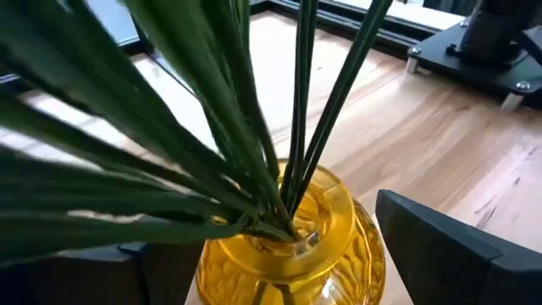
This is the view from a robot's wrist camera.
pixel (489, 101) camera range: 10.9 inches
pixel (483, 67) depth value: 11.1 inches
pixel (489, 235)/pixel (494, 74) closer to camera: Pixel (489, 235)
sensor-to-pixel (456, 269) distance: 2.6 inches
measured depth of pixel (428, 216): 3.1 inches
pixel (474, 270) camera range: 2.4 inches
